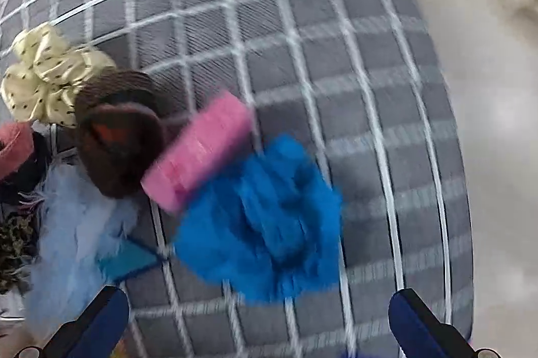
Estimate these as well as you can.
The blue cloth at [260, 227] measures 8.6 centimetres across.
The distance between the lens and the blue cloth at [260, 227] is 16.3 centimetres.
